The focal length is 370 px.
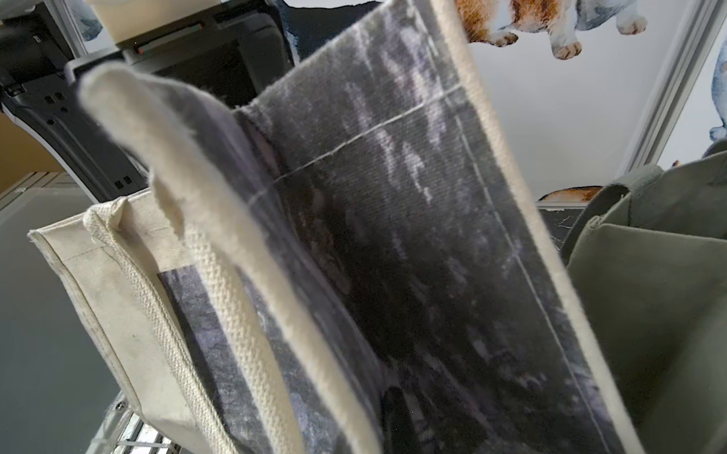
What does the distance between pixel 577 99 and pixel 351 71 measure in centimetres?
67.1

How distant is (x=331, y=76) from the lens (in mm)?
82

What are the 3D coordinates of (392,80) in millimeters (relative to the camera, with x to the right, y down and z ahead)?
(6, -29, 76)

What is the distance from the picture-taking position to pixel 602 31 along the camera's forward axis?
0.537 metres

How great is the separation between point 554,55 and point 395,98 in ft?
2.048

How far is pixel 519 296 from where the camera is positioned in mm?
85

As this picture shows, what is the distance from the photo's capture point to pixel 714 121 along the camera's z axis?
1.685 ft

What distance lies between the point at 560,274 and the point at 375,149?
4.7 cm

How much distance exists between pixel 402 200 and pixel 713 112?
2.261 feet

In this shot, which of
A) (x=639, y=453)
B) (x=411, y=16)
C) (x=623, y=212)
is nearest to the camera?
(x=411, y=16)

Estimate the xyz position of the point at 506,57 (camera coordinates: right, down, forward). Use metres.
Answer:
(0.237, -0.263, 0.577)

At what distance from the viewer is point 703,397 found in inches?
8.32

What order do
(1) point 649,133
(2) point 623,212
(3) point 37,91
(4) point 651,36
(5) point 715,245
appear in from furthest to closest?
1. (1) point 649,133
2. (4) point 651,36
3. (3) point 37,91
4. (2) point 623,212
5. (5) point 715,245

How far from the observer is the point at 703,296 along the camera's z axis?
0.222 m

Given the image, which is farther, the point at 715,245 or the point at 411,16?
the point at 715,245

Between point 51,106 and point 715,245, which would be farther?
point 51,106

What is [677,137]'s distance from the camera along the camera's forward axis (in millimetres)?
584

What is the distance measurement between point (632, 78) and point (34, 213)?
3.706 ft

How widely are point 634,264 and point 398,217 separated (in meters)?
0.227

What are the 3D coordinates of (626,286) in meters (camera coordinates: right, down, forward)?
(0.180, 0.037, 0.244)

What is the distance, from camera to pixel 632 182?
0.799 feet

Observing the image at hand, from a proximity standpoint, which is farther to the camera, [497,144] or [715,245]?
[715,245]

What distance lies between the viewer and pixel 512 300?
0.086m
